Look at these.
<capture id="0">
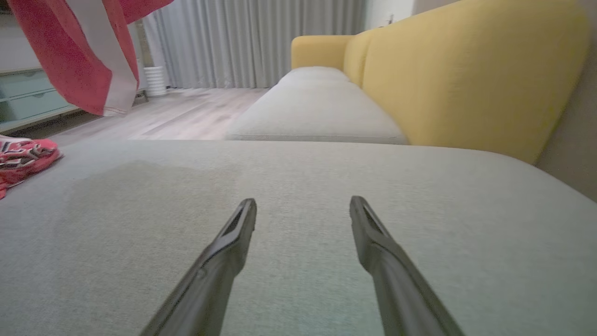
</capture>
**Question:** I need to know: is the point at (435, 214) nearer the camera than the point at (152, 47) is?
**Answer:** yes

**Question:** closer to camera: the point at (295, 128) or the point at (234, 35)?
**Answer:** the point at (295, 128)

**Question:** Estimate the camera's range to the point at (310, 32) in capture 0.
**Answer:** approx. 328 cm

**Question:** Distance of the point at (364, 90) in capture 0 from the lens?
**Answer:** approx. 143 cm

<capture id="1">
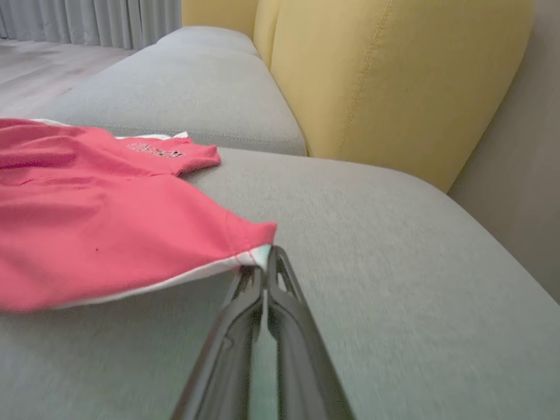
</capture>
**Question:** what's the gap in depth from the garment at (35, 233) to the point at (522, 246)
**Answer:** approx. 36 cm

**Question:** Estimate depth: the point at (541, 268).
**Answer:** approx. 56 cm

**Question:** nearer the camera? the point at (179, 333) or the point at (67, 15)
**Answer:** the point at (179, 333)

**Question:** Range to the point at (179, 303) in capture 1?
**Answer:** approx. 18 cm

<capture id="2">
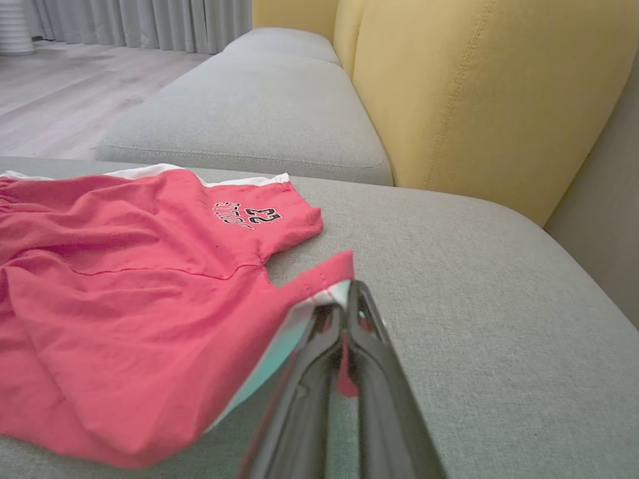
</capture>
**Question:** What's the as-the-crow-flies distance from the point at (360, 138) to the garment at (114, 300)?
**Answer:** approx. 59 cm

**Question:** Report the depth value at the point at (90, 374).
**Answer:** approx. 17 cm

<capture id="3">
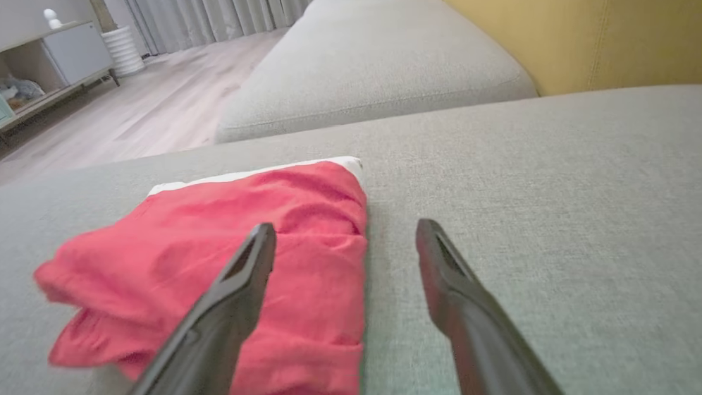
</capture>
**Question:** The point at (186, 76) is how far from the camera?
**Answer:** approx. 254 cm

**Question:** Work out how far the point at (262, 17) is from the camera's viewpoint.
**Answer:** approx. 347 cm

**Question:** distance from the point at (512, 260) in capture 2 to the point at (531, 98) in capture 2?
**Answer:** approx. 31 cm

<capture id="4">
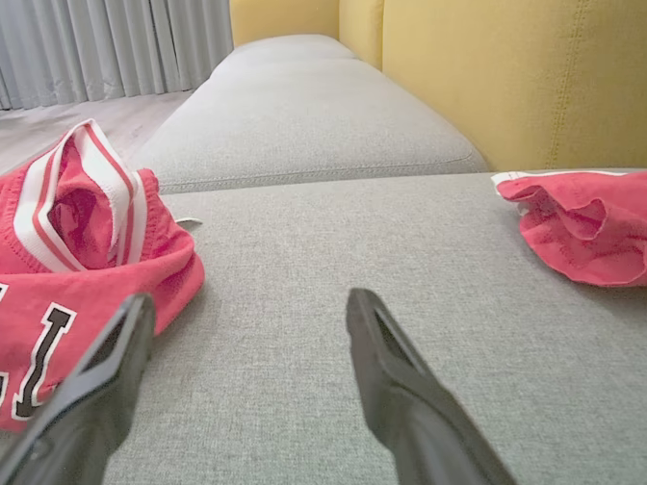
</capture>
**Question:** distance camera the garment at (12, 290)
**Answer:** approx. 19 cm

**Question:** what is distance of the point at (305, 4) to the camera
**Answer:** approx. 270 cm

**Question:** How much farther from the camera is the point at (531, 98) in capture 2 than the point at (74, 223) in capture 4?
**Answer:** 25 cm

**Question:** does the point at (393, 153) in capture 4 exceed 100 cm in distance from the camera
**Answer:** no

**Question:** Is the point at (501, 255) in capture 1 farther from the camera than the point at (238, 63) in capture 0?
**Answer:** no

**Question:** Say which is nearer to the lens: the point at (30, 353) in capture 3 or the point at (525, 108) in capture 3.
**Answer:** the point at (30, 353) in capture 3

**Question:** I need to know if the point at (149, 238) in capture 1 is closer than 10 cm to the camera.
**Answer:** no

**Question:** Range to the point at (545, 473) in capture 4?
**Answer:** approx. 19 cm

